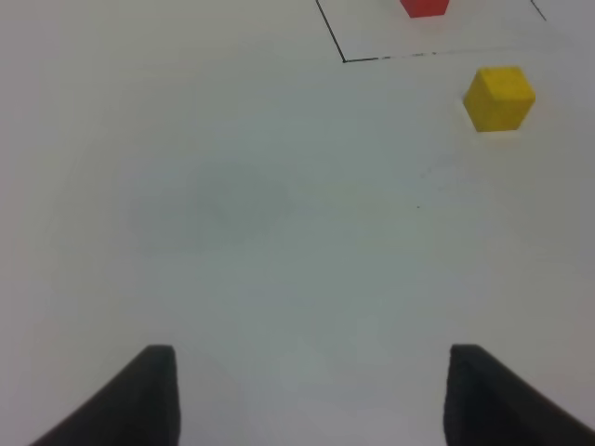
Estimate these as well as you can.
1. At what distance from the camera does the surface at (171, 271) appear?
The depth is 383 mm.
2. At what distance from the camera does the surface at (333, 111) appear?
The depth is 485 mm.
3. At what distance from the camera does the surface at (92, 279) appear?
The depth is 376 mm.
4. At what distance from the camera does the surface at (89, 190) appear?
The depth is 417 mm.
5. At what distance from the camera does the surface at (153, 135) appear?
The depth is 452 mm.
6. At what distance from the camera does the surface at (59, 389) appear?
The depth is 333 mm.
